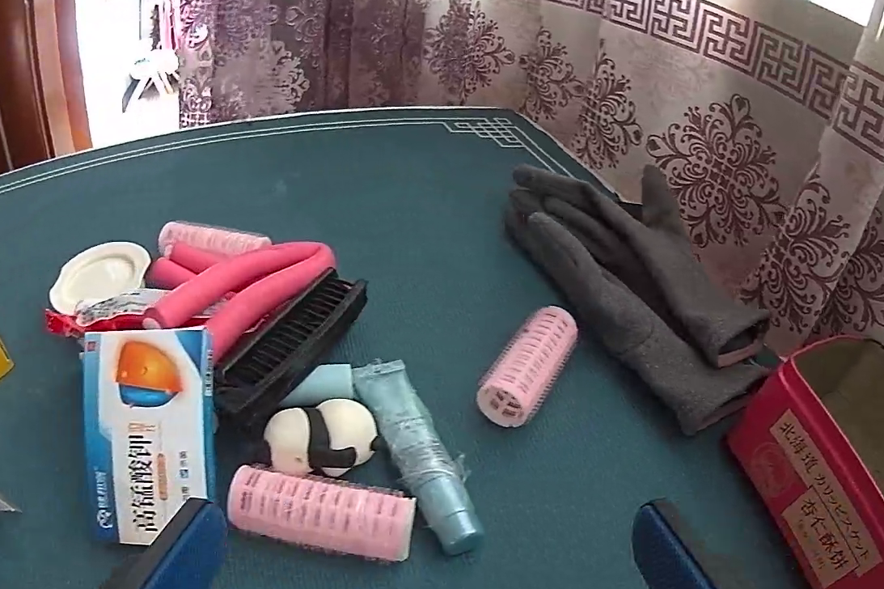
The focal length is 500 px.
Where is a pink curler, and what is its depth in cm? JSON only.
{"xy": [517, 383], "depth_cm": 22.4}
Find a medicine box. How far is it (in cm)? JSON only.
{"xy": [148, 383], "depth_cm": 17.1}
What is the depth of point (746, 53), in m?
0.284
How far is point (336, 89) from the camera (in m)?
0.542
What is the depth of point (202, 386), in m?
0.176
